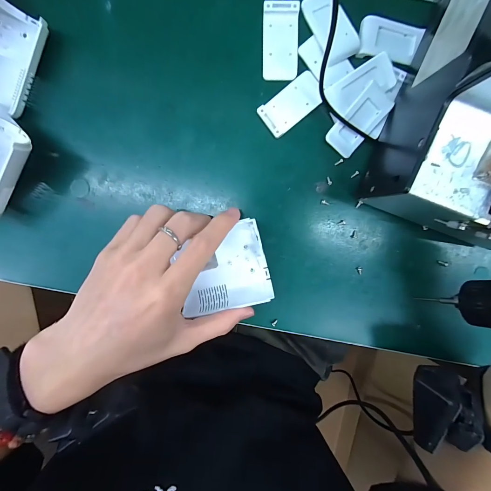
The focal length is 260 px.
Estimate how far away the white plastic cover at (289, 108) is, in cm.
21.7
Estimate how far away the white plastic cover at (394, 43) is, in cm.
21.1
